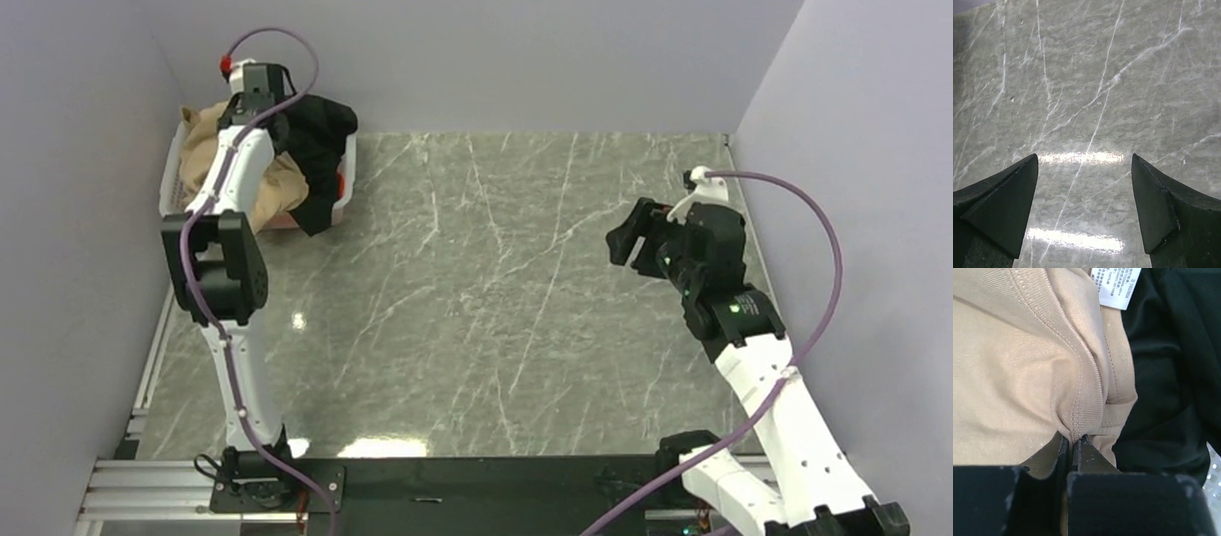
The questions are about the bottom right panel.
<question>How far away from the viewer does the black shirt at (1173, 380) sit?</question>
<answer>approximately 0.155 meters</answer>
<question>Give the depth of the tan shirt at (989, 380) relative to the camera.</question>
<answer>approximately 0.151 meters</answer>
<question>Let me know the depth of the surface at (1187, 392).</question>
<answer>approximately 0.154 meters</answer>
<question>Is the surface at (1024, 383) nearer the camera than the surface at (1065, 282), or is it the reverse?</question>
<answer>the surface at (1065, 282)</answer>
